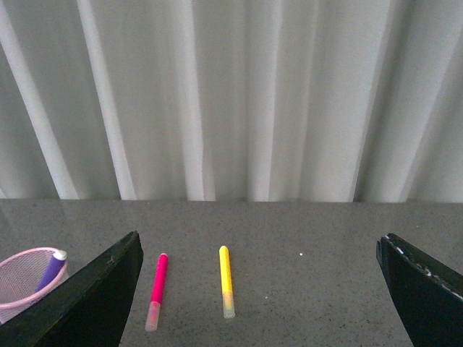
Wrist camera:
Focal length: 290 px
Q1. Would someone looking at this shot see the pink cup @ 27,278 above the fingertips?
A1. no

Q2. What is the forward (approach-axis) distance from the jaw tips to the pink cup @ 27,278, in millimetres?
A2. 191

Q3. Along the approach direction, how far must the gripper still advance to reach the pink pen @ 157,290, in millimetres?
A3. 209

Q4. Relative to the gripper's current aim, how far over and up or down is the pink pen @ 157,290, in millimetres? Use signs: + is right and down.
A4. [-120, 290]

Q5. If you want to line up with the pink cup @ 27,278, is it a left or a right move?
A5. left

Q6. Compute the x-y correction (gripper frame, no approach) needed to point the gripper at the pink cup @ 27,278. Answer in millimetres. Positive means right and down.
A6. [-288, 246]

